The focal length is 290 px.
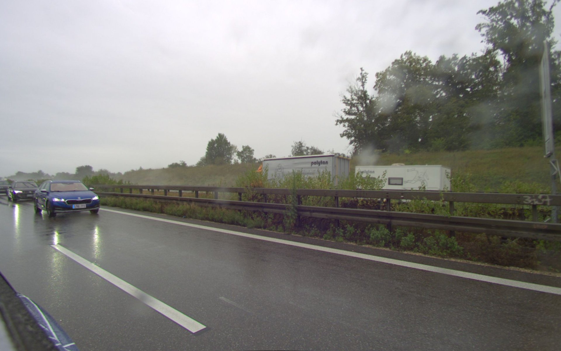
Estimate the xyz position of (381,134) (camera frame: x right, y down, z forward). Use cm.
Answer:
(1902, -694, 5285)

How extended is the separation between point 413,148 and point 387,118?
15.9 m

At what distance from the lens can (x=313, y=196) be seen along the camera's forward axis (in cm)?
854

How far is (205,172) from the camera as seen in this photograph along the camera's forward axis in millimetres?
61346

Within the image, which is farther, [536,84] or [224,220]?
[224,220]

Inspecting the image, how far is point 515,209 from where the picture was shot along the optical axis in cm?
705

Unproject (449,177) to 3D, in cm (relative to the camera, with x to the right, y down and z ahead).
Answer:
(1010, 20, 1697)

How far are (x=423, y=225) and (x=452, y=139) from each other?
39.8 meters

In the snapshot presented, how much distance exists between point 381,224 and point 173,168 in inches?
3048

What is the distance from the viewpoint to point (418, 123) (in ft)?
151

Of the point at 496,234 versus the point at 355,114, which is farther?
the point at 355,114

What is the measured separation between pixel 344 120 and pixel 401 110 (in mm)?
9837

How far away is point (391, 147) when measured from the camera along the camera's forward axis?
5118 cm

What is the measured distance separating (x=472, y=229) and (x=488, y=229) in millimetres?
255

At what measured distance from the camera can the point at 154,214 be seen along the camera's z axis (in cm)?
1286

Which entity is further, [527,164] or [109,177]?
[527,164]

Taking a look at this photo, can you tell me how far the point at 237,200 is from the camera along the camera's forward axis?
11237 millimetres

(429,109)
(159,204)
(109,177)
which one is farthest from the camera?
(429,109)

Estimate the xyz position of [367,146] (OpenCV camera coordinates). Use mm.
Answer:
(15245, -4614, 48847)

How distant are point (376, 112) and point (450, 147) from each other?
13.1 meters

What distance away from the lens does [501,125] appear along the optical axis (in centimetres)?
3833

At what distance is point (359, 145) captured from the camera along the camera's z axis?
2017 inches

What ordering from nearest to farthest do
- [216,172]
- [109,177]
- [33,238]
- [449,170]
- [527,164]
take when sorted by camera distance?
[33,238]
[449,170]
[109,177]
[527,164]
[216,172]
